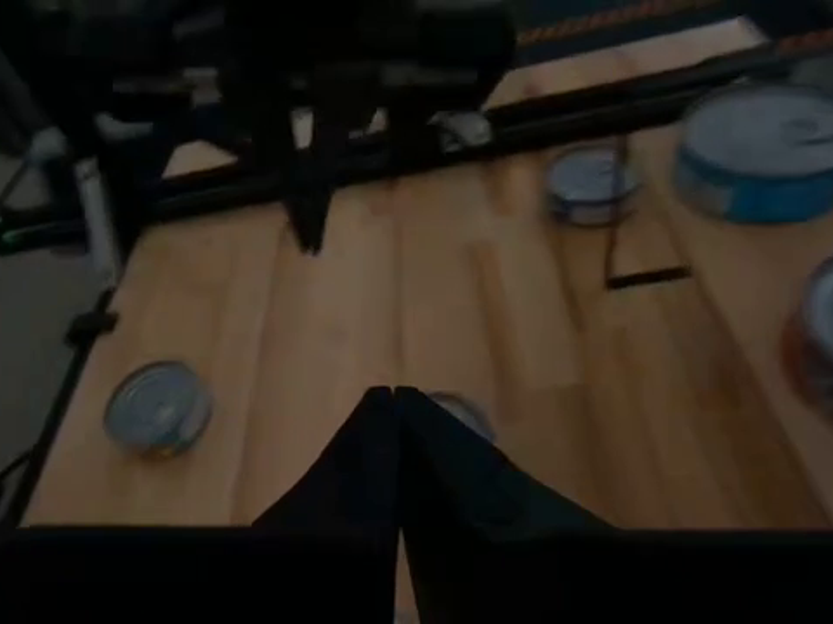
1. how far should the hand go to the side and up or down to be in front of the can at (776, 148)
right: 21.7 centimeters; up: 3.5 centimeters
